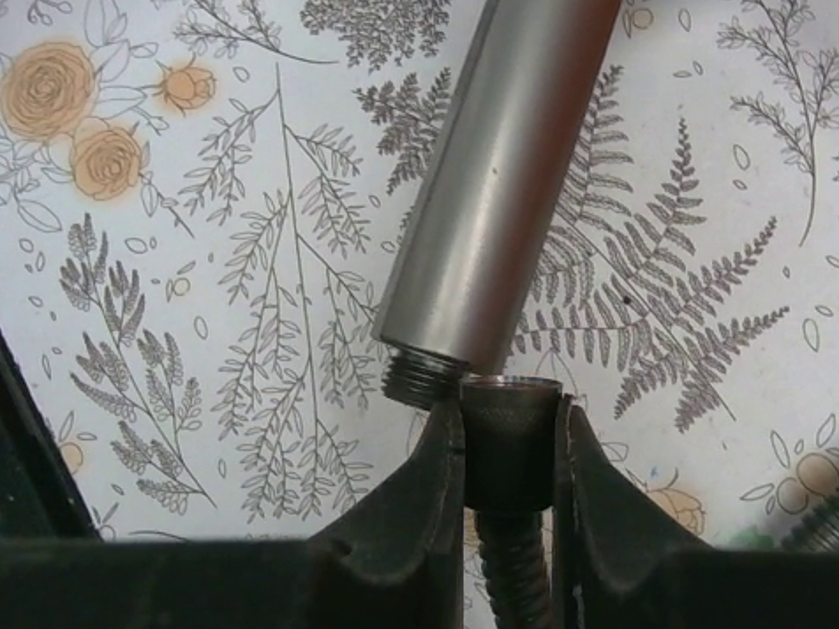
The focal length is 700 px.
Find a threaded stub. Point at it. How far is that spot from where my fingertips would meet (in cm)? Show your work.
Where the fingertips would meet: pixel (515, 422), depth: about 14.9 cm
Threaded stub: pixel (422, 379), depth: about 15.6 cm
Ahead = object depth - fingertip depth = 15.6 - 14.9 = 0.7 cm
Right of the fingertips: about -2.1 cm
Down from the fingertips: about -0.9 cm
Total distance = sqrt(ahead^2 + right^2 + down^2) = sqrt(0.7^2 + (-2.1)^2 + (-0.9)^2) = 2.4 cm
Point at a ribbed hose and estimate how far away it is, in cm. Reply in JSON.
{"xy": [512, 550], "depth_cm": 13.8}
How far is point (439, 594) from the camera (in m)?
0.066
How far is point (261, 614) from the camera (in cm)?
3.3
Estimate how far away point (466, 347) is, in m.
0.155
